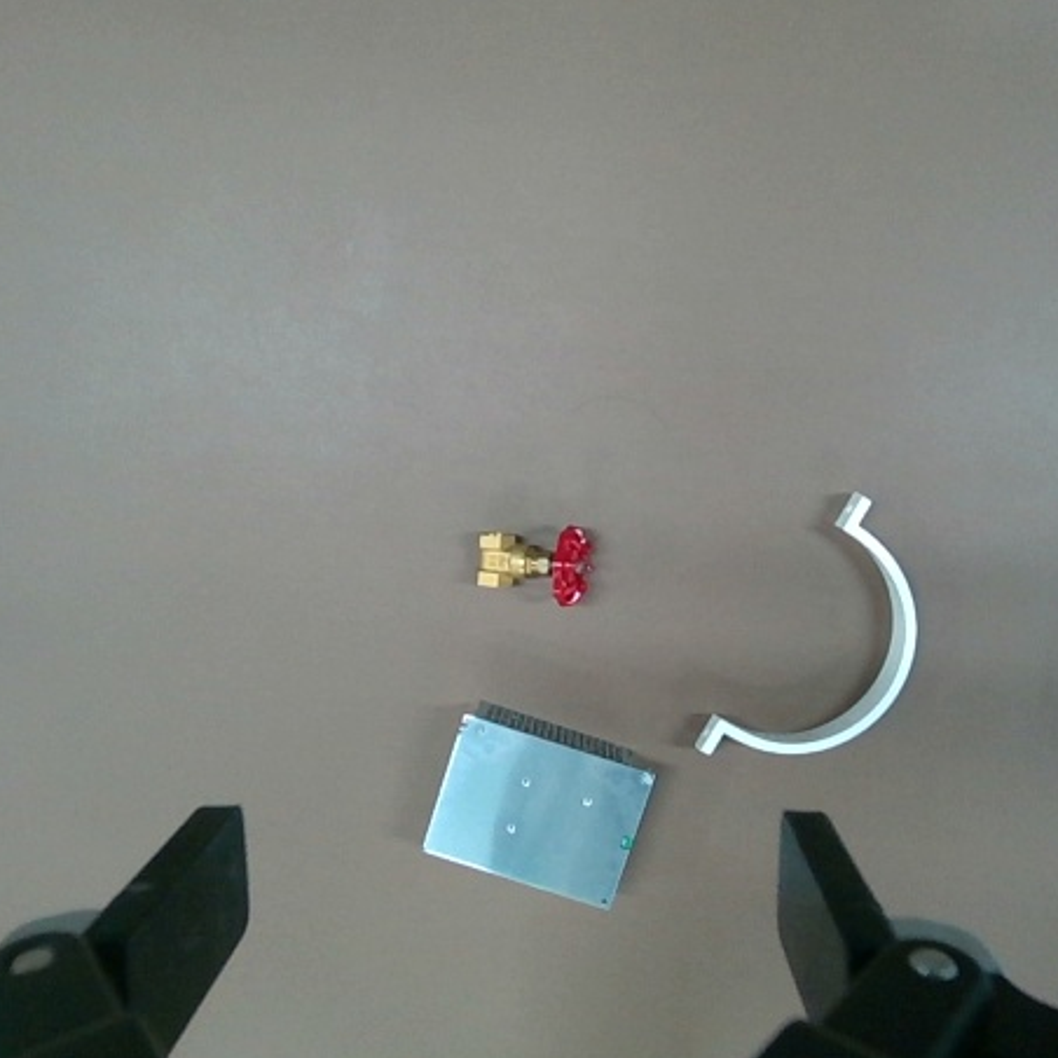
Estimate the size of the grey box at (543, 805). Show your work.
True size: about 12.8 cm
Opposite edges: (449, 775), (636, 835)
Size in the image = sqrt((636 - 449)^2 + (835 - 775)^2) = 196 px
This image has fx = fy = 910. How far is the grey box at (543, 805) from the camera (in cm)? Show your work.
Depth = focal length * true size / size in the image = 910 * 12.8 / 196 = 59.4 cm
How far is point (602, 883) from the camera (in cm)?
59.1
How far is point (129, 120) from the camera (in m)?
0.597
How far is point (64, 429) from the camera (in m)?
0.615
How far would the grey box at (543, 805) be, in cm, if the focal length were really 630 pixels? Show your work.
Depth = focal length * true size / size in the image = 630 * 12.8 / 196 = 41.1 cm
